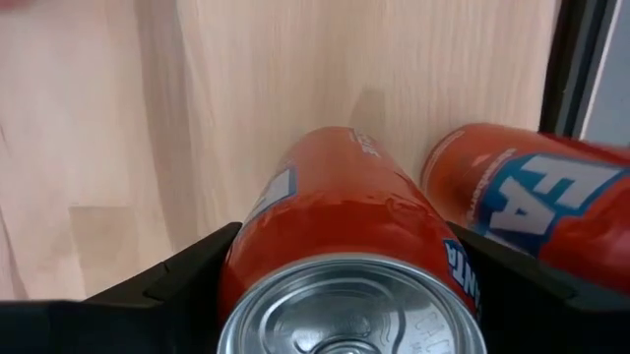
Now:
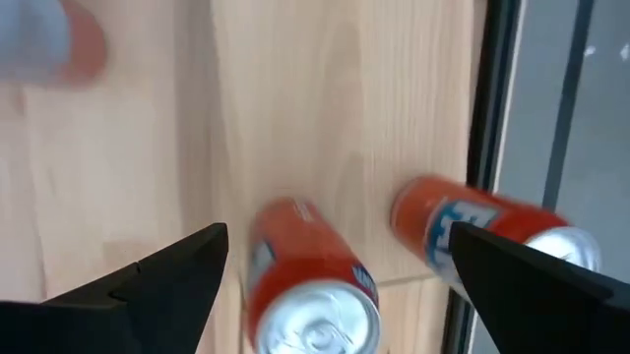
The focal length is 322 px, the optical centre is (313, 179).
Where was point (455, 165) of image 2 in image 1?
[522, 108]
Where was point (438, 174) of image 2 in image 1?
[495, 122]
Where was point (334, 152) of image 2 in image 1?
[340, 89]
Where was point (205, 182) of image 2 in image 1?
[181, 134]
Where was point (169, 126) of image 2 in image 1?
[132, 61]
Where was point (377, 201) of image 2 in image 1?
[402, 160]
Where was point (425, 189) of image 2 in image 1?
[475, 140]
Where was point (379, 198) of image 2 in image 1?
[405, 155]
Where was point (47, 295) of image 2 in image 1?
[15, 264]
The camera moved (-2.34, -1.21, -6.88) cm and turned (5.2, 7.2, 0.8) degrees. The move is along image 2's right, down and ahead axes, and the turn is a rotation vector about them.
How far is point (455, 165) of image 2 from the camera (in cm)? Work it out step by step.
In image 1: (522, 108)
Lens distortion: small
Without the rotation = (522, 108) rotated by (-5.2, -7.2, -0.8) degrees = (465, 140)
Disparity in y = 140 − 165 = -25 px
Pixels from centre = 140 − 179 = -39 px
Depth = (focal length × move down − pixels from centre × move ahead) ÷ disparity = (322 × (-1.21) − (-39) × (-6.88)) ÷ (-25) = (-389.62 − 268.32) ÷ (-25) = -657.94 ÷ (-25) = 26.3 cm
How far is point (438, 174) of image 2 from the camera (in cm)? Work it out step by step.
In image 1: (495, 122)
Lens distortion: small
Without the rotation = (495, 122) rotated by (-5.2, -7.2, -0.8) degrees = (443, 152)
Disparity in y = 152 − 174 = -22 px
Pixels from centre = 152 − 179 = -27 px
Depth = (focal length × move down − pixels from centre × move ahead) ÷ disparity = (322 × (-1.21) − (-27) × (-6.88)) ÷ (-22) = (-389.62 − 185.76) ÷ (-22) = -575.38 ÷ (-22) = 26.2 cm
